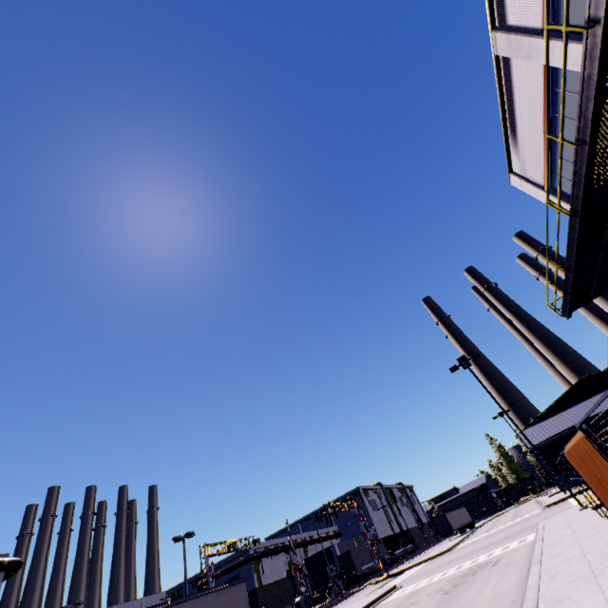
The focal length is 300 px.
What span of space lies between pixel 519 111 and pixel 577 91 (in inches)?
126

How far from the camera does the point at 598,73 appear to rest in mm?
6598

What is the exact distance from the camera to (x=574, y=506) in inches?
771

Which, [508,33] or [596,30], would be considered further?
[508,33]

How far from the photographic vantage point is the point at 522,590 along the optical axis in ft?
29.3

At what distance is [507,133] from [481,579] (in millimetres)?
21158

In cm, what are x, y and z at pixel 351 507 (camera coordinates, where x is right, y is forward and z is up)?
(660, 4181, -2803)

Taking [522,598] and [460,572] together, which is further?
[460,572]

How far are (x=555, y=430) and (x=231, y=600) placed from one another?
43613 mm

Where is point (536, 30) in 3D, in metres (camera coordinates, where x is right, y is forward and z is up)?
(8.36, 10.94, 9.83)

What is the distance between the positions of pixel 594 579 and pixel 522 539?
17.1 meters

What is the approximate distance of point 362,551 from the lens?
4806 centimetres

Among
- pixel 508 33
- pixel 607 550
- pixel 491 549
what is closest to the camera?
pixel 607 550

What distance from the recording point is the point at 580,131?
7969mm

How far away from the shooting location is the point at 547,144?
910 cm

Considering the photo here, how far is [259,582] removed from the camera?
50.1 m

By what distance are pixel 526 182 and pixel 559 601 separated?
18542mm

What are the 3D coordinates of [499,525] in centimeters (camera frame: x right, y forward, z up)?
(2474, 3853, -2812)

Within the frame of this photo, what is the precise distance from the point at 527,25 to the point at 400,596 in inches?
1150

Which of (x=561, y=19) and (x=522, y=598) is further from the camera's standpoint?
(x=561, y=19)

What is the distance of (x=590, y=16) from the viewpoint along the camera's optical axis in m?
6.01

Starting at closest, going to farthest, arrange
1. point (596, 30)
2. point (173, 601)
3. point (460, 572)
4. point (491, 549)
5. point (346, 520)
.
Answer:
1. point (596, 30)
2. point (173, 601)
3. point (460, 572)
4. point (491, 549)
5. point (346, 520)

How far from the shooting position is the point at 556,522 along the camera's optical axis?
54.7ft
